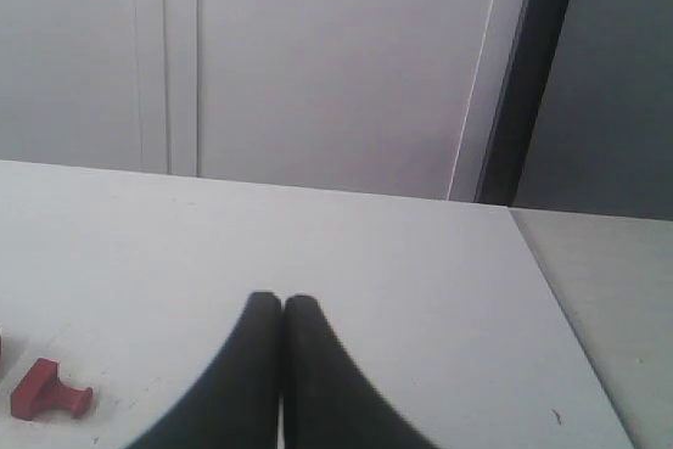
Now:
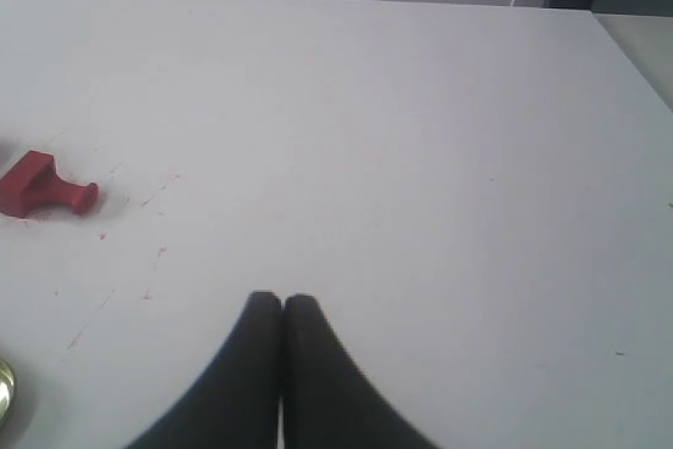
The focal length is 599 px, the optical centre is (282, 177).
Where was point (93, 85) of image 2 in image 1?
[89, 280]
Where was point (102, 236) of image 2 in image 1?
[95, 440]
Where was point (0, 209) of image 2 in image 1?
[12, 414]
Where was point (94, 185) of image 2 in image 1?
[90, 390]
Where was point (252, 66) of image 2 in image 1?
[225, 260]
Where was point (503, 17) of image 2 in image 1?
[436, 212]
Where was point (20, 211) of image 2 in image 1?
[28, 415]
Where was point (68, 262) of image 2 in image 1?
out of view
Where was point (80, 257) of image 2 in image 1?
out of view
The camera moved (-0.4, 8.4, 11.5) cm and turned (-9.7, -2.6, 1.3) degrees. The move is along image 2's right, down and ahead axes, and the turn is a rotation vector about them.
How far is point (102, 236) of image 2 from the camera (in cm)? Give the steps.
In image 1: (95, 440)
Lens distortion: small
Without the rotation = (95, 440) rotated by (9.7, 2.6, -1.3) degrees = (139, 327)
Disparity in y = 327 - 236 = 91 px
Pixels from centre = 327 - 177 = 150 px
Depth = (focal length · move down - pixels from centre · move ahead) / disparity = (599 · 8.4 - 150 · 11.5) / 91 = (5031.6 - 1725) / 91 = 3306.6 / 91 = 36.3 cm
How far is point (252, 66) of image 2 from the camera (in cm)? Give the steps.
In image 1: (225, 260)
Lens distortion: small
Without the rotation = (225, 260) rotated by (9.7, 2.6, -1.3) degrees = (254, 159)
Disparity in y = 159 - 66 = 93 px
Pixels from centre = 159 - 177 = -18 px
Depth = (focal length · move down - pixels from centre · move ahead) / disparity = (599 · 8.4 - (-18) · 11.5) / 93 = (5031.6 - (-207)) / 93 = 5238.6 / 93 = 56.3 cm
